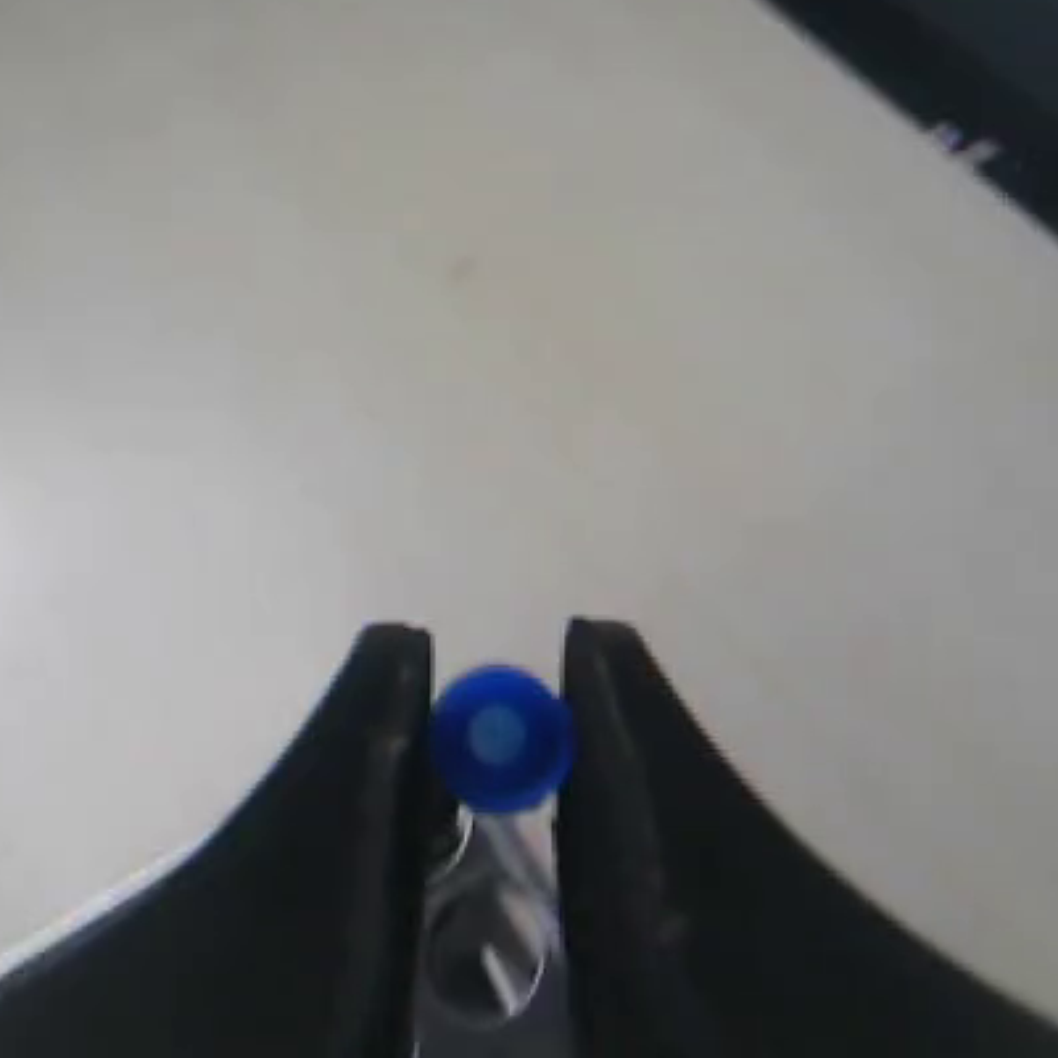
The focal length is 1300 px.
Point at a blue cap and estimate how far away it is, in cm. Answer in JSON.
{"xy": [499, 734], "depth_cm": 11.3}
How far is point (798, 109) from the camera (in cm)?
53.3
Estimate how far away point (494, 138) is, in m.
0.515
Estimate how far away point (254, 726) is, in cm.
35.1
